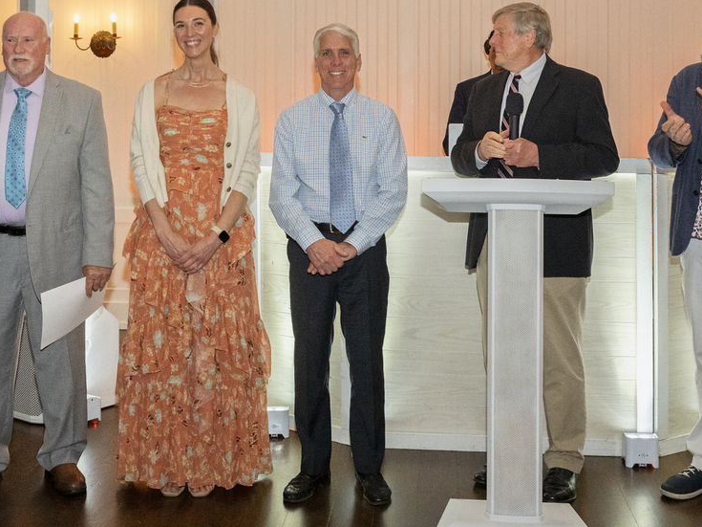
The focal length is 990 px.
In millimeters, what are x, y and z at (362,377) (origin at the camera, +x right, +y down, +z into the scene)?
(36, 386, 3389)

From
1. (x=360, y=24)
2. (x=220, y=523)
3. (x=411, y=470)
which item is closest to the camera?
(x=220, y=523)

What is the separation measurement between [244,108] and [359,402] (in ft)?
3.56

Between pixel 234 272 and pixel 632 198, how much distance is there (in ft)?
5.63

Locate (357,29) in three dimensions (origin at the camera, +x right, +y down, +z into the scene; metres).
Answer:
(0.04, -1.76, 7.48)

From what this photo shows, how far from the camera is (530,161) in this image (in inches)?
129

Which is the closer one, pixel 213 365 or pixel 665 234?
pixel 213 365

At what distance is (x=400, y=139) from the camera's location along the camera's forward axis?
354cm

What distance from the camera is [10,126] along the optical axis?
3.29 m

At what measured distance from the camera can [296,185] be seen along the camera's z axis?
11.2ft

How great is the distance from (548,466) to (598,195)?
1268 mm

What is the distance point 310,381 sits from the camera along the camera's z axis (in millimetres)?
3391

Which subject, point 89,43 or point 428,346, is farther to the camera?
point 89,43

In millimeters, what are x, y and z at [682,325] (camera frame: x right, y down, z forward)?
(1347, 254, 4245)

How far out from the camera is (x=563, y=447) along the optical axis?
367 cm

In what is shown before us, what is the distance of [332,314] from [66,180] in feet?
3.37

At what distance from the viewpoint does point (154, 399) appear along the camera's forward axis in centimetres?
338

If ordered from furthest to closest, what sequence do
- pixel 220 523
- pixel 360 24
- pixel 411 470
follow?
1. pixel 360 24
2. pixel 411 470
3. pixel 220 523

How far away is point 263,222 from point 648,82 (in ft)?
13.6

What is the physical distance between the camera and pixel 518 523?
3.00m

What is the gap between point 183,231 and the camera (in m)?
3.32

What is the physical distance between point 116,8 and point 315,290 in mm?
5116

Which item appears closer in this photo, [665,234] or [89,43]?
[665,234]
